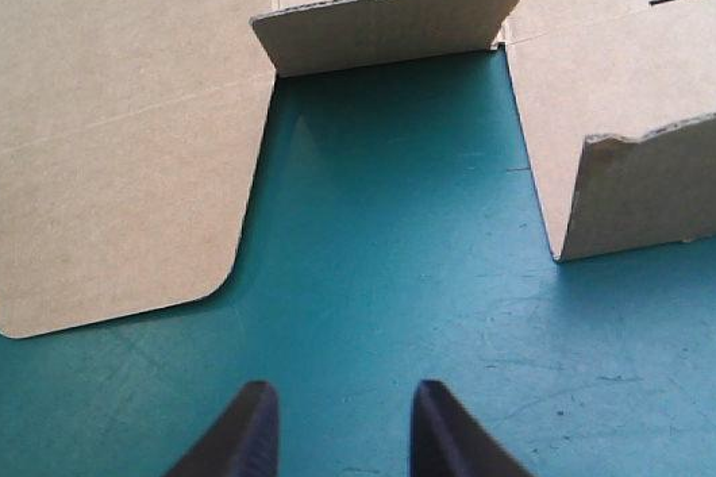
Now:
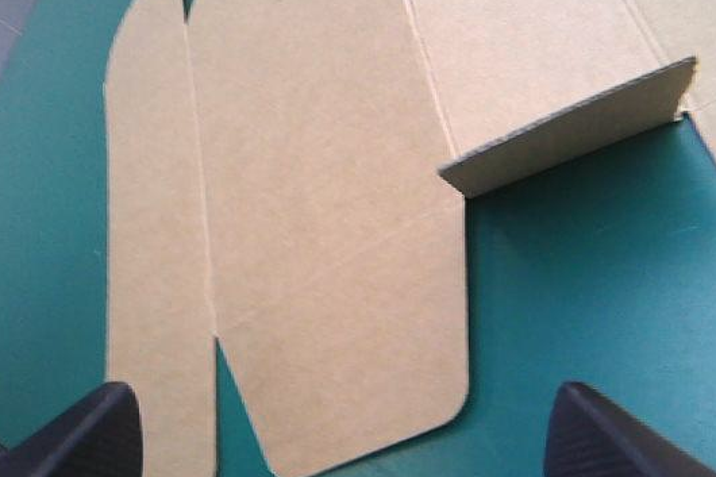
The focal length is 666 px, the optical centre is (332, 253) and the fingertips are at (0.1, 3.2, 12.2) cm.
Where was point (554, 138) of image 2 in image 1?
[377, 23]
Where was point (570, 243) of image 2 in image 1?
[366, 146]
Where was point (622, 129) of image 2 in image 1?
[443, 39]
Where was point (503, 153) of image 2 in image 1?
[323, 22]
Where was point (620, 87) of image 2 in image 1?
out of view
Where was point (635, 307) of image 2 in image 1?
[407, 217]
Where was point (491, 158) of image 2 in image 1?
[310, 25]
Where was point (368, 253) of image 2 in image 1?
[159, 111]
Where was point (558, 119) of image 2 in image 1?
out of view
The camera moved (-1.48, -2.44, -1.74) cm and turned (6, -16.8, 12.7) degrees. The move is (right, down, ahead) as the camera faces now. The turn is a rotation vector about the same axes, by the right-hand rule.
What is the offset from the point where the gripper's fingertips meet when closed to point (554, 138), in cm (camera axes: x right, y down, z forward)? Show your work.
Match in image 1: (377, 23)
Lens distortion: small
Without the rotation = (377, 23) rotated by (-6, 16.8, -12.7) degrees = (530, 62)
Disparity in y = 62 − 138 = -76 px
Pixels from centre = 62 − 253 = -191 px
Depth = (focal length × move down − pixels from centre × move ahead) / disparity = (666 × (-2.44) − (-191) × (-1.74)) / (-76) = (-1625.04 − 332.34) / (-76) = -1957.38 / (-76) = 25.8 cm
Right of the camera = (x − centre x) × depth / focal length = (554 − 332) × 25.8 / 666 = 8.6 cm
Down from the camera = (y − centre y) × depth / focal length = (138 − 253) × 25.8 / 666 = -4.5 cm
From the fingertips = (right, down, depth) − fingertips = (8.6, -4.5, 25.8) − (0.1, 3.2, 12.2) = (8.5, -7.7, 13.6) cm
Would the fingertips close on that exact spot? no
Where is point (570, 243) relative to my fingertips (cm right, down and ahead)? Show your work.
Match in image 1: (366, 146)
Lens distortion: small
Without the rotation = (366, 146) rotated by (-6, 16.8, -12.7) degrees = (549, 185)
Disparity in y = 185 − 243 = -58 px
Pixels from centre = 185 − 253 = -68 px
Depth = (focal length × move down − pixels from centre × move ahead) / disparity = (666 × (-2.44) − (-68) × (-1.74)) / (-58) = (-1625.04 − 118.32) / (-58) = -1743.36 / (-58) = 30.1 cm
Right of the camera = (x − centre x) × depth / focal length = (570 − 332) × 30.1 / 666 = 10.8 cm
Down from the camera = (y − centre y) × depth / focal length = (243 − 253) × 30.1 / 666 = -0.5 cm
From the fingertips = (right, down, depth) − fingertips = (10.8, -0.5, 30.1) − (0.1, 3.2, 12.2) = (10.7, -3.7, 17.9) cm
Would the fingertips close on that exact spot? no
